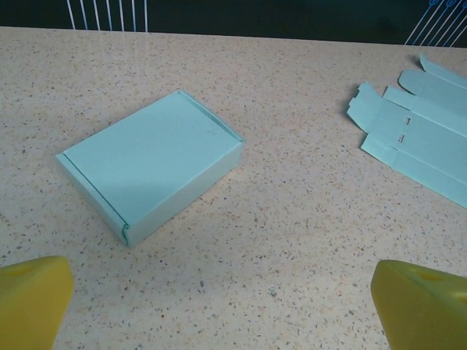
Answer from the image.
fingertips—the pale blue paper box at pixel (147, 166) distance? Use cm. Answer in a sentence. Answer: The pale blue paper box at pixel (147, 166) lies roughly 20.4 cm from the fingertips.
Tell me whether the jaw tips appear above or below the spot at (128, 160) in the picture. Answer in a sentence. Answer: In the picture, the jaw tips are below the spot at (128, 160).
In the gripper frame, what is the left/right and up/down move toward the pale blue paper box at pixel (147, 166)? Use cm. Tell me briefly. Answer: You'd move 7.0 cm left and 5.9 cm down.
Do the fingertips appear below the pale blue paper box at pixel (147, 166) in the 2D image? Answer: Yes.
